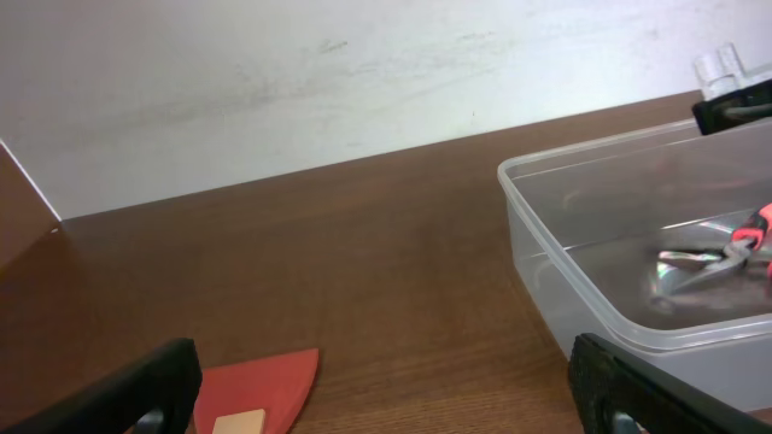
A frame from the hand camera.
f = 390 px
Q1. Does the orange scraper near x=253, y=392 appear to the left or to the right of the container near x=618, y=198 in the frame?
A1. left

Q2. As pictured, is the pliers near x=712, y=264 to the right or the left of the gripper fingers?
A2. right

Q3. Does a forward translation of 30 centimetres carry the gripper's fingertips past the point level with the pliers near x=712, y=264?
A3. yes

